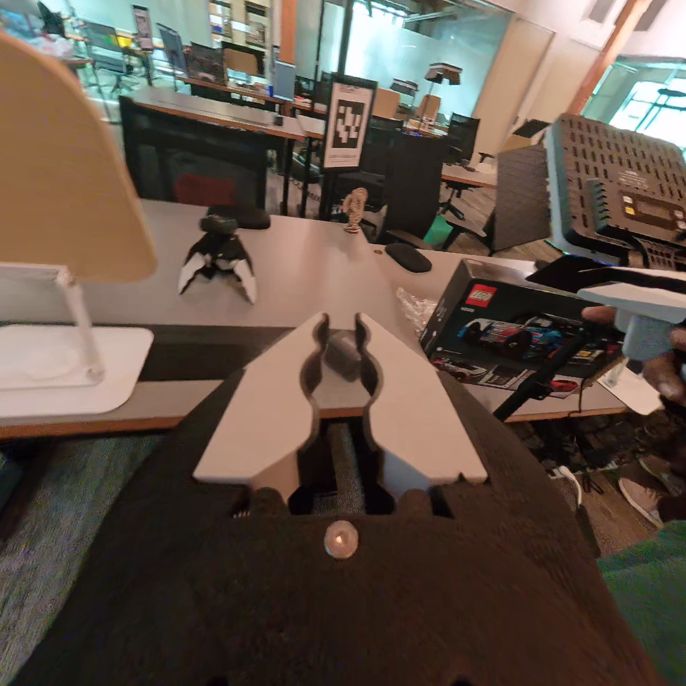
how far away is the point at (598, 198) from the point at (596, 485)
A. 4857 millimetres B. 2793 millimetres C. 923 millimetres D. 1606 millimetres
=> D
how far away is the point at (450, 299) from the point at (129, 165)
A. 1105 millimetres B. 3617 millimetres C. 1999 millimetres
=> A
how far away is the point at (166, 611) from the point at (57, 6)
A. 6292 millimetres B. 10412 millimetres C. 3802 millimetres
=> A
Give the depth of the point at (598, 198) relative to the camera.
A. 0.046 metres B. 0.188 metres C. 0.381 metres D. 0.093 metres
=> C
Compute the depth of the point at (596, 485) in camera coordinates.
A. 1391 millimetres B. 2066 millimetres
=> A
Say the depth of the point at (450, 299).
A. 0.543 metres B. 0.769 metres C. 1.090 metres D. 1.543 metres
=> A
